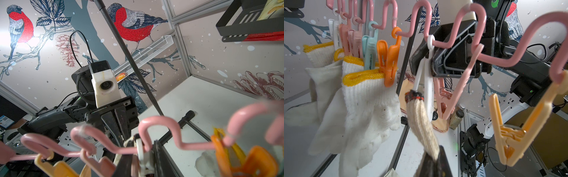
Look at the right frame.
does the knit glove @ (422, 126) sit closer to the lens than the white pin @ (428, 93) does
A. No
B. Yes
B. Yes
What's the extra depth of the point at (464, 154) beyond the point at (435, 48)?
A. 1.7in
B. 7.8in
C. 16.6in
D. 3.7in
C. 16.6in
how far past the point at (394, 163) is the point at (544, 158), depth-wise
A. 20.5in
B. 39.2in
A. 20.5in
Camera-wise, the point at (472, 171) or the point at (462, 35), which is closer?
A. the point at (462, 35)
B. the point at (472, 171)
A. the point at (462, 35)
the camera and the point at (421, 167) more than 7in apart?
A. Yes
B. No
B. No
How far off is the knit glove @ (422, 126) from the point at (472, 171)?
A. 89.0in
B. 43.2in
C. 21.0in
C. 21.0in
